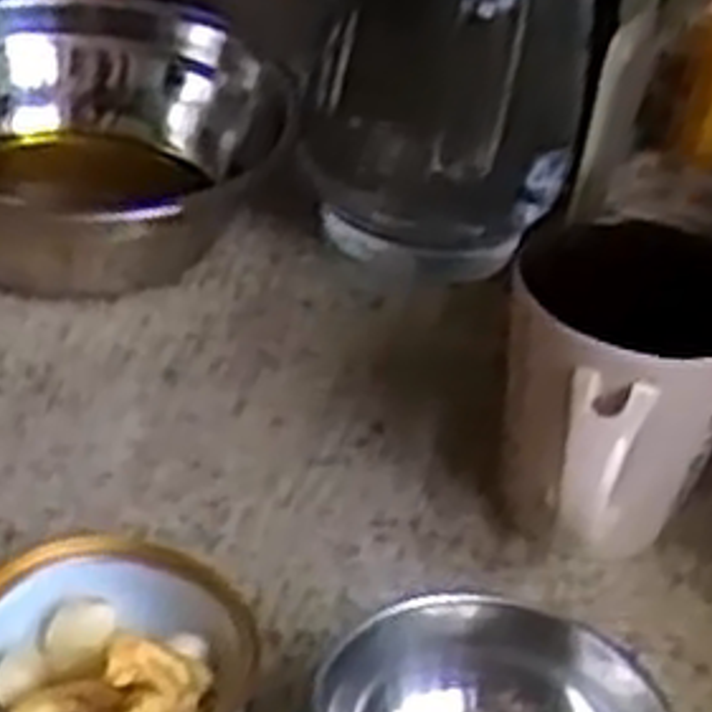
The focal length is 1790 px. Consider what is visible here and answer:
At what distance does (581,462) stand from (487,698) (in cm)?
10.8

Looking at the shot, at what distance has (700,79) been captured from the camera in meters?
0.754

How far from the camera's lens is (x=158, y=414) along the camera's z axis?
2.502ft

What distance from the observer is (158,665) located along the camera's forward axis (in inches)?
22.69

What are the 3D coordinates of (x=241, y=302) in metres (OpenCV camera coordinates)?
(-0.053, -0.025, 0.838)

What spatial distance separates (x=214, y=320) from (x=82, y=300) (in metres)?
0.061

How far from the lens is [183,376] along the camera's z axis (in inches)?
30.84

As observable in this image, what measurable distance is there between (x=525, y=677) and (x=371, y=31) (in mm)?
380

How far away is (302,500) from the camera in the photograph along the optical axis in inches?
28.62

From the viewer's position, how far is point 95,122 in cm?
89.1

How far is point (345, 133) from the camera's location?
2.989ft

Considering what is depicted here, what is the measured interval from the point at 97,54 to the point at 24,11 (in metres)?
0.046

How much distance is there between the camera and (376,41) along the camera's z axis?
33.63 inches

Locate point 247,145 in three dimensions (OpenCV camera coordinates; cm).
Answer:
(-5.5, -10.5, 89.9)

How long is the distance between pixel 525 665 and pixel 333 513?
16.1cm

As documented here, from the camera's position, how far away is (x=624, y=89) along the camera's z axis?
783 mm

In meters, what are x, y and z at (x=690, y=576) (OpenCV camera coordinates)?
(0.130, 0.087, 0.716)
